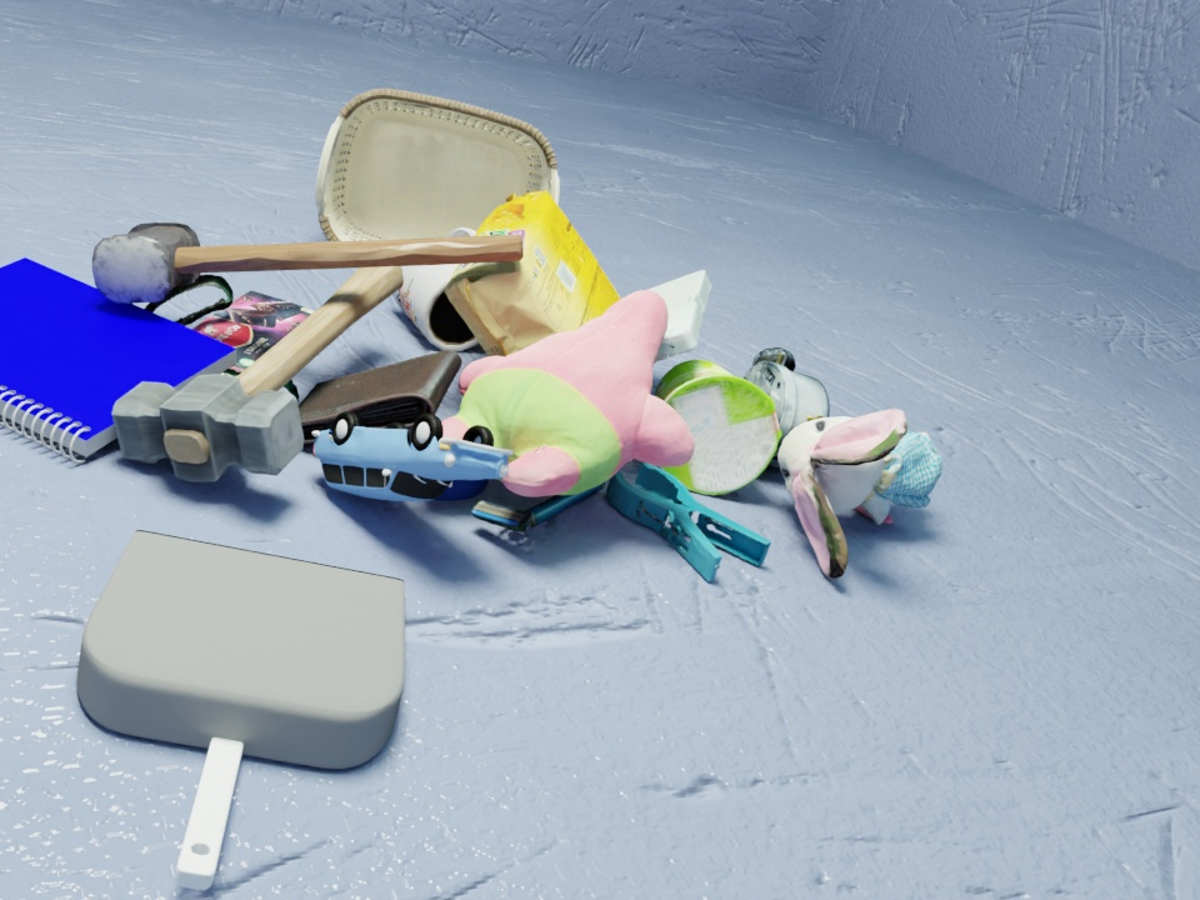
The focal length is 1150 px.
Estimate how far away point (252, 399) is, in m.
0.824
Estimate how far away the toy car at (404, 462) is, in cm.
74.0
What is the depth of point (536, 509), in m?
0.807
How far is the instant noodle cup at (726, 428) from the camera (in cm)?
94.1
